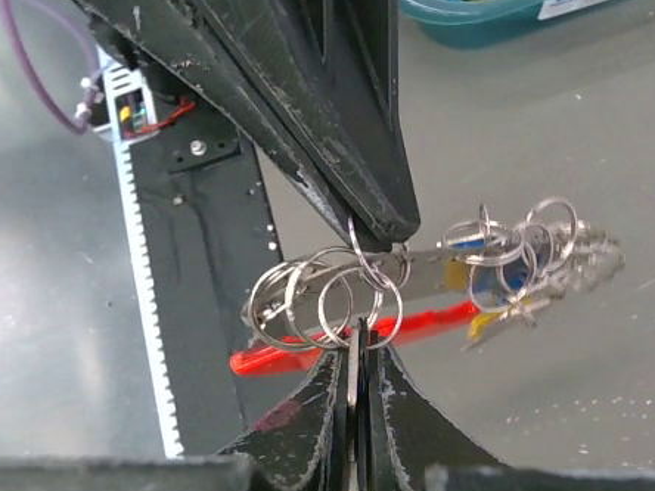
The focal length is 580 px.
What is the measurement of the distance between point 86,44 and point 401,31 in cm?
32.6

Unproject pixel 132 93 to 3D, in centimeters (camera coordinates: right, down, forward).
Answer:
(-18.9, -14.8, 58.7)

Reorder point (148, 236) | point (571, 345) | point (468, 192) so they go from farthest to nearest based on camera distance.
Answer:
point (148, 236) > point (468, 192) > point (571, 345)

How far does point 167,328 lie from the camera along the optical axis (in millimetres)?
497

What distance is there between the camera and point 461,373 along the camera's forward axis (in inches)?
17.18

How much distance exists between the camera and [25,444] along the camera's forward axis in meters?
0.490

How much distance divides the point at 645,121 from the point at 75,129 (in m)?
0.522

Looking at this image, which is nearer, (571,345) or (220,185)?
(571,345)

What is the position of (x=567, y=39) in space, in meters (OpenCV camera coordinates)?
(0.216, -0.186, 0.509)

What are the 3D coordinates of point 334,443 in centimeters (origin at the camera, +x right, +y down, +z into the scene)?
(0.1, 2.9, 8.4)

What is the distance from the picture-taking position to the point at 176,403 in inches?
18.64

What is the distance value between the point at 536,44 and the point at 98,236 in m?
0.432

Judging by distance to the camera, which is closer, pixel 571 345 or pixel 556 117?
pixel 571 345

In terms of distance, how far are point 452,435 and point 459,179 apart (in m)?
0.422

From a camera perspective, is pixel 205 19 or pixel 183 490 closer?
pixel 183 490

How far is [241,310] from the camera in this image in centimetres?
48.9

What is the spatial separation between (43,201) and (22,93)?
0.130 metres

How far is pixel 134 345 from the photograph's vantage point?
0.498 meters

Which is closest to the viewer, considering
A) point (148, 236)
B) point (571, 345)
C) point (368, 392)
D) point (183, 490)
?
point (183, 490)

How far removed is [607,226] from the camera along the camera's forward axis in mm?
448

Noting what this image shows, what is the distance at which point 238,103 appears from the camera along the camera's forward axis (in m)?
0.117

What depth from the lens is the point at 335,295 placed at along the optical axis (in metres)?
0.146

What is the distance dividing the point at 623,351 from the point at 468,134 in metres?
0.220
